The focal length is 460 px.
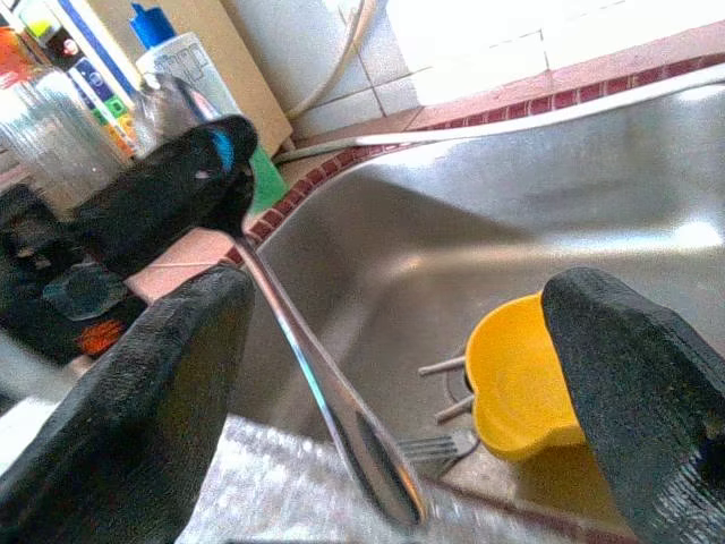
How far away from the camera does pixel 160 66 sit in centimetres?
39.2

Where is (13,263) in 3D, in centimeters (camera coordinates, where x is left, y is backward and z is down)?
(9.9, -12.8, -0.2)

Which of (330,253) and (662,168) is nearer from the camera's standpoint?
(662,168)

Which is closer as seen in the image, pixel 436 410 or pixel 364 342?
pixel 436 410

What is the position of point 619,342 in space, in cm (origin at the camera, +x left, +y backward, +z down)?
(-4.1, -7.2, 1.2)

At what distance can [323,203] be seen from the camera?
0.484 metres

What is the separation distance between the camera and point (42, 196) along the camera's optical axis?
5.36 inches

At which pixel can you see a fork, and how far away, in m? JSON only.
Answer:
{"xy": [436, 450], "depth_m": 0.350}

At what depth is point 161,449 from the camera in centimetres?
6.2

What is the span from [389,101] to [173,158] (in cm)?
40.2

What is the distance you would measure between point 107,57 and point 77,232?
0.371 meters

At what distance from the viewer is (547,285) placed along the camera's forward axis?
97mm

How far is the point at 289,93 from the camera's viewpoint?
1.891ft

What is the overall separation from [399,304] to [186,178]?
353 millimetres

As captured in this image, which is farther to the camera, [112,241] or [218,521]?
[218,521]

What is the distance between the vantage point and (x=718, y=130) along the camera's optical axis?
295 mm

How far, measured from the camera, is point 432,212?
1.561 feet

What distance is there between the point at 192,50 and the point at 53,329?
34.1cm
